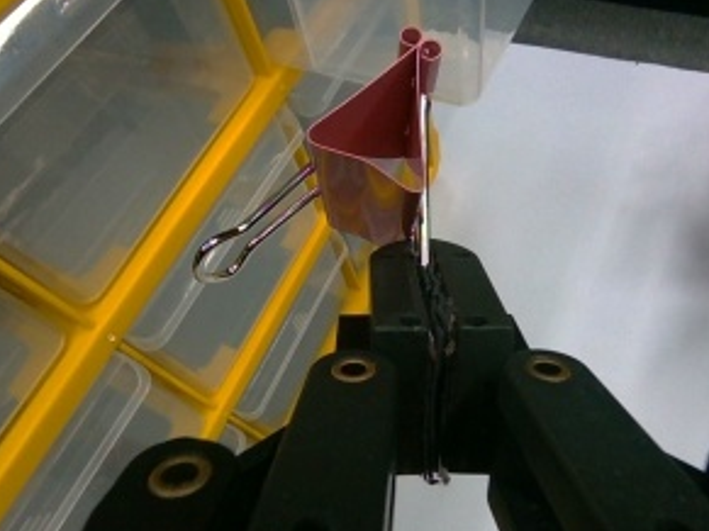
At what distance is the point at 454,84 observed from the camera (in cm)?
18.7

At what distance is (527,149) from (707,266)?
16.4 cm

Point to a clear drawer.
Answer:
(403, 23)

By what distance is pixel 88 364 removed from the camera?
174mm

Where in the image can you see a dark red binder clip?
(378, 169)

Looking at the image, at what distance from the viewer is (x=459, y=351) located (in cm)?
7.9

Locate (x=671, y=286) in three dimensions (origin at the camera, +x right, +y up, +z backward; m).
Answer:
(0.223, -0.015, -0.363)

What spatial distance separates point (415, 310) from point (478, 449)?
0.02 meters

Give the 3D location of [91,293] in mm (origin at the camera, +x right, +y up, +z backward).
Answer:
(-86, -9, -175)

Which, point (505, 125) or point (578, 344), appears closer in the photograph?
point (578, 344)

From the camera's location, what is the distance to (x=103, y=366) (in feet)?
0.59

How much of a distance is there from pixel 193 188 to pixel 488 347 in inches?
5.89

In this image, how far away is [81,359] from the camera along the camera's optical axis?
0.17 m

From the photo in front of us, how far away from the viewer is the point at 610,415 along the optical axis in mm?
64

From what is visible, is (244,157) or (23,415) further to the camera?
(244,157)

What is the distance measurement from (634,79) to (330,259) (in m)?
0.34

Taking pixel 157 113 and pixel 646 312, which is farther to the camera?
pixel 646 312

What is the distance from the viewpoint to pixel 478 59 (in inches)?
6.86

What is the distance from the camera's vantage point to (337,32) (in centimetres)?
19.1
